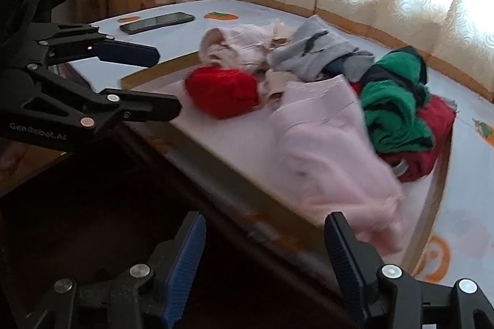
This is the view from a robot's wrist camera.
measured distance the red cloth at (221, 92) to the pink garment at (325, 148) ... 12.0 centimetres.
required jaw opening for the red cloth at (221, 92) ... 6.9 centimetres.
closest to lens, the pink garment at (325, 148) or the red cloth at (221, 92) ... The pink garment.
